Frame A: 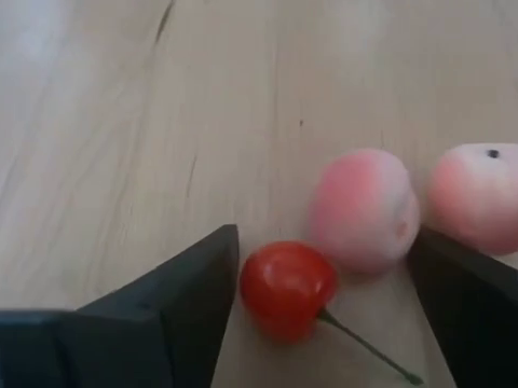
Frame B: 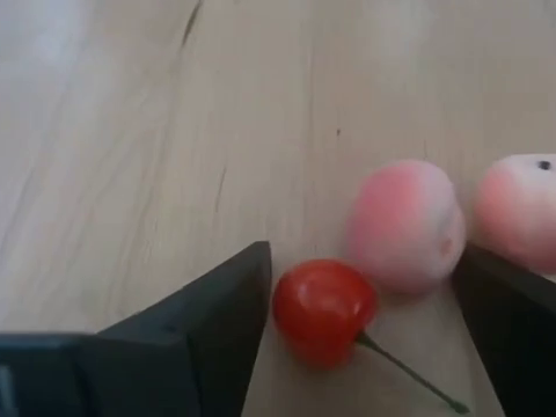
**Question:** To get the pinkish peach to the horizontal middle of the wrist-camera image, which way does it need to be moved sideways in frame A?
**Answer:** Left

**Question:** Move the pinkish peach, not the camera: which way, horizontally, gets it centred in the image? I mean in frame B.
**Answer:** Left

